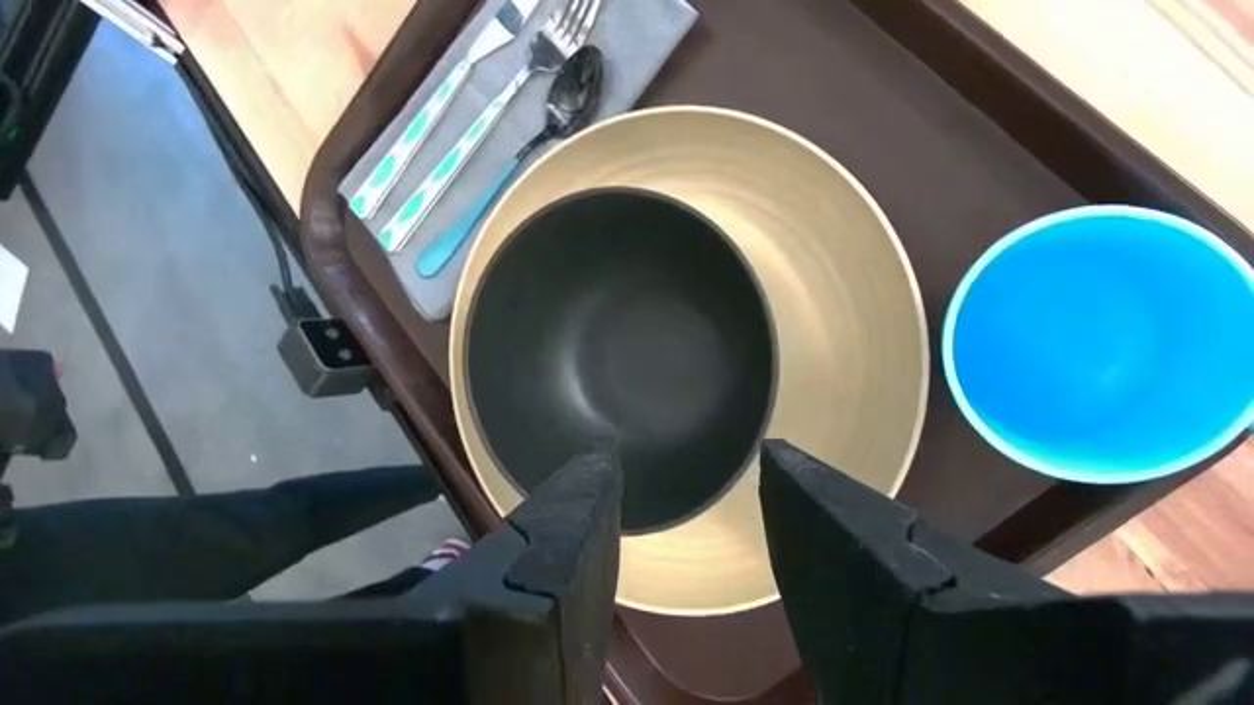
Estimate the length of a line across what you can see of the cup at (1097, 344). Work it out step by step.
Real span ≈ 8.6 cm
Edge pixels: (1097, 206), (1097, 484)
Apparent span = 484 - 206 = 278 px
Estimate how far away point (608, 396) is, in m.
0.359
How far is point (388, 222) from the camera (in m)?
0.413
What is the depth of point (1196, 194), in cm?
24.5
